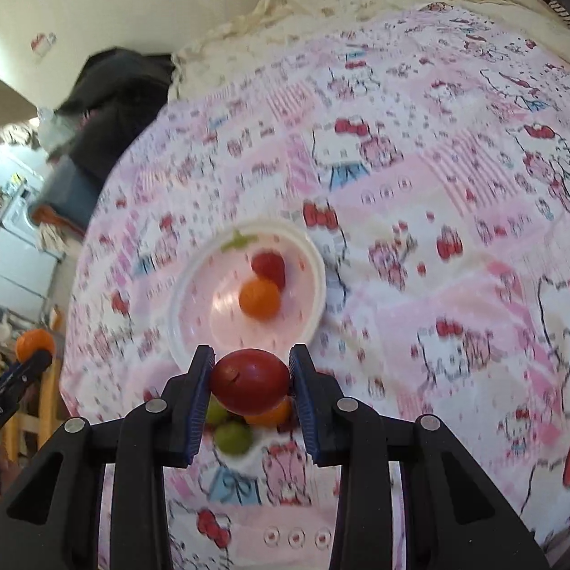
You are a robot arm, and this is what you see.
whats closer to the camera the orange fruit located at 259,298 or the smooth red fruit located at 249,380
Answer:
The smooth red fruit.
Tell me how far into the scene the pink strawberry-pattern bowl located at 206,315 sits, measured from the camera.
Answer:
0.339 meters.
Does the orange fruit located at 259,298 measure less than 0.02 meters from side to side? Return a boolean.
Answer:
False
